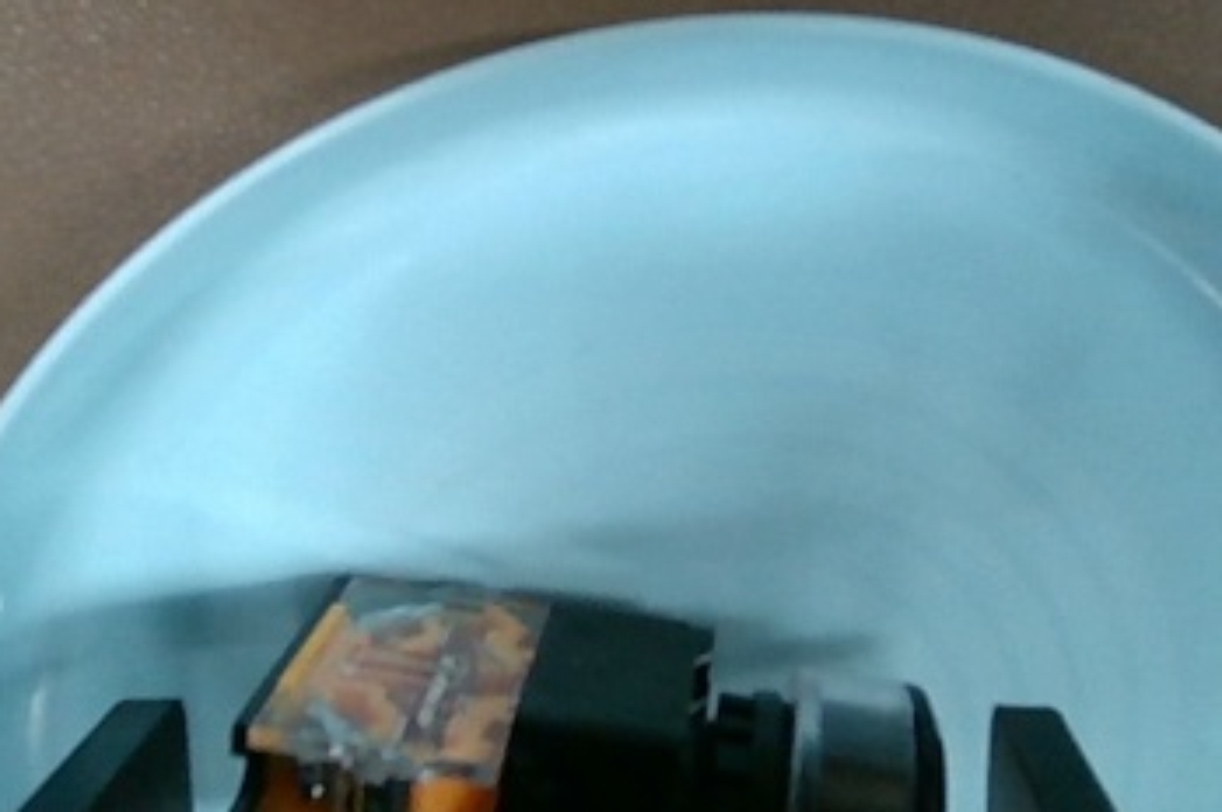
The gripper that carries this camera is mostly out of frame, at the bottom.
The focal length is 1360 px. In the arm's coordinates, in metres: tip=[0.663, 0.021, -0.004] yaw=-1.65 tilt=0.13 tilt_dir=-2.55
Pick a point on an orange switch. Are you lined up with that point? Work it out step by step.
Orange switch: at (554, 796)
Where the gripper would land: (587, 779)
Gap right in the picture ≈ -0.004 m
Gap up in the picture ≈ 0.020 m
Picture right, in the arm's axes = (cos(yaw), sin(yaw)) = (cos(-1.65), sin(-1.65)) = (-0.079, -0.997)
Picture up, in the arm's axes = (-sin(yaw), cos(yaw)) = (0.997, -0.079)
Move = gap right × picture right + gap up × picture up = -0.004 × (-0.079, -0.997) + 0.020 × (0.997, -0.079) = (0.020, 0.002) m
Goal = tip + move = (0.663, 0.021) + (0.020, 0.002) = (0.683, 0.023) m
Length of the move = √(0.020² + 0.002²) = 0.02010 m
Lined up (within 0.02 m)? 0.02010 ≥ 0.02, so no
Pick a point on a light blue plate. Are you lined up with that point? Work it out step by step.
Light blue plate: at (947, 320)
Where the gripper would land: (587, 779)
Gap right in the picture ≈ 0.041 m
Gap up in the picture ≈ 0.056 m
Picture right, in the arm's axes = (cos(yaw), sin(yaw)) = (cos(-1.65), sin(-1.65)) = (-0.079, -0.997)
Picture up, in the arm's axes = (-sin(yaw), cos(yaw)) = (0.997, -0.079)
Move = gap right × picture right + gap up × picture up = 0.041 × (-0.079, -0.997) + 0.056 × (0.997, -0.079) = (0.053, -0.045) m
Goal = tip + move = (0.663, 0.021) + (0.053, -0.045) = (0.716, -0.024) m
Length of the move = √(0.053² + (-0.045)²) = 0.070 m
Lined up (within 0.02 m)? 0.070 ≥ 0.02, so no
